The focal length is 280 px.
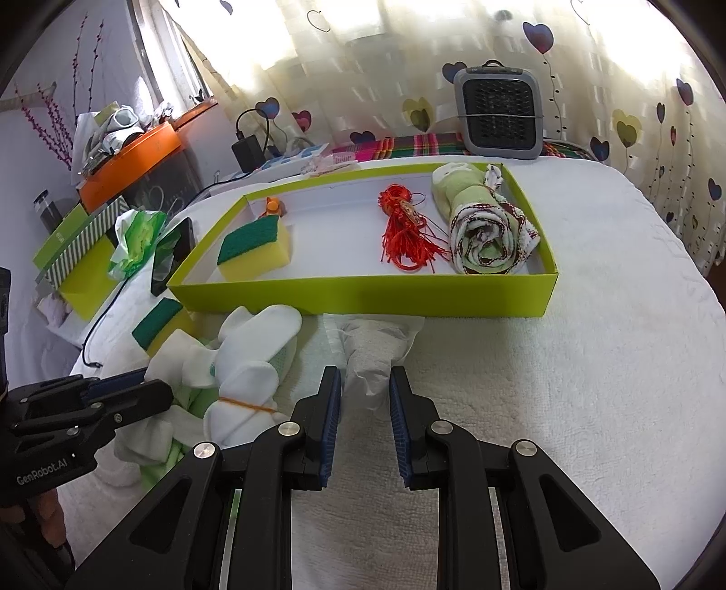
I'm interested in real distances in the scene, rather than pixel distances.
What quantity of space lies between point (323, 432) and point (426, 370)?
0.07 meters

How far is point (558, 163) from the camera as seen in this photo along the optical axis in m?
0.26

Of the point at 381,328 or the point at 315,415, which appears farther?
the point at 381,328

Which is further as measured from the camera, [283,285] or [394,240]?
[394,240]

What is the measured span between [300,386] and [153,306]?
0.778 feet

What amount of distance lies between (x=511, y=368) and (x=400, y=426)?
0.08 m

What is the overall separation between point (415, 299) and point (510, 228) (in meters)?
0.07

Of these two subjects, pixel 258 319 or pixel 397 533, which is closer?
pixel 397 533

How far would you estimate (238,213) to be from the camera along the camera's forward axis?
0.925ft

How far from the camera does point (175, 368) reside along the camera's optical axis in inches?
5.34

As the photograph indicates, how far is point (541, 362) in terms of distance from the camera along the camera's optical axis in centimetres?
12.1

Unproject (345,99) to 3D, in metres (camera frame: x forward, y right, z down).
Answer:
(0.405, -0.028, -0.370)

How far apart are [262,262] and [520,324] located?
0.620 feet

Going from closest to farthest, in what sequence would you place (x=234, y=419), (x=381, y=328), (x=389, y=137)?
(x=234, y=419) → (x=381, y=328) → (x=389, y=137)

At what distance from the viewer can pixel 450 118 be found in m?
0.40

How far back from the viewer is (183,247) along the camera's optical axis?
11.88 inches

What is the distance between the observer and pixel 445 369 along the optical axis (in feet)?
0.45

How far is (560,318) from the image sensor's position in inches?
5.27

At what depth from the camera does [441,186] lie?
188 mm

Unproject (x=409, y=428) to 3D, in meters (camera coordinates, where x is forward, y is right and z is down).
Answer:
(0.079, 0.015, 0.038)

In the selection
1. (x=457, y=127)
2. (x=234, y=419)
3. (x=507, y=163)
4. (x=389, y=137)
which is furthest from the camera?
(x=389, y=137)

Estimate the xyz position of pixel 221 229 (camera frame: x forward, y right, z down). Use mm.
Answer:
(259, -146, -79)

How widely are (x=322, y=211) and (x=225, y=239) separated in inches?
3.99
